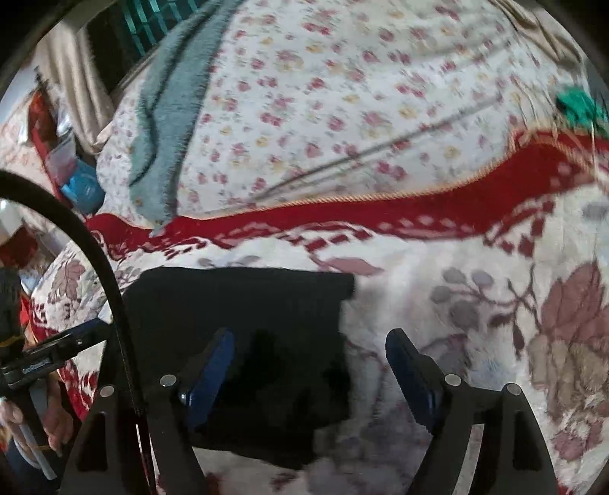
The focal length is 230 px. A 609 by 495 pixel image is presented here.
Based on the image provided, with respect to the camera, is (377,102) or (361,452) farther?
(377,102)

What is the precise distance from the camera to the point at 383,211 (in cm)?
31.8

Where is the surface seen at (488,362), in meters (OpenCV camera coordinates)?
(0.134, 0.068, 0.125)

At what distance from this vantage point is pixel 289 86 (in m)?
0.34

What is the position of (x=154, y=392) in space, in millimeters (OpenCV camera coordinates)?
(-53, 43, 62)

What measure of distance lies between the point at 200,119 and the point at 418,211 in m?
0.50

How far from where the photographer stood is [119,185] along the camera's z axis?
1.964ft

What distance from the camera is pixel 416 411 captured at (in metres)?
0.07

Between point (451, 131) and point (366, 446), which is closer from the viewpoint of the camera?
point (366, 446)

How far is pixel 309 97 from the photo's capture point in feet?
1.12

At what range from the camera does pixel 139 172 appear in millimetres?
501

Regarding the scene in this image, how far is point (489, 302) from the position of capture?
0.16 m

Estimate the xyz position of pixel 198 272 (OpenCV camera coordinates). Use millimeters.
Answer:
(-95, 2, 191)

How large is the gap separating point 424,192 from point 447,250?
0.492ft

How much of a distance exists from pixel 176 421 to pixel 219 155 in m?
0.49

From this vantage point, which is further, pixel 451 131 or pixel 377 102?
pixel 377 102

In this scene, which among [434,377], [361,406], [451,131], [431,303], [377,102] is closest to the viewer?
[434,377]

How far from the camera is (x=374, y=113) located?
1.009 ft

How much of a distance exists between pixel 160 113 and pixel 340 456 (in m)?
0.74

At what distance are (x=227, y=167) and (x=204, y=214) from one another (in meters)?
0.13

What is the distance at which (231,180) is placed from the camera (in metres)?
0.43

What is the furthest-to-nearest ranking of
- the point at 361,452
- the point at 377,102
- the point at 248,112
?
1. the point at 248,112
2. the point at 377,102
3. the point at 361,452

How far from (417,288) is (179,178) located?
1.802 feet
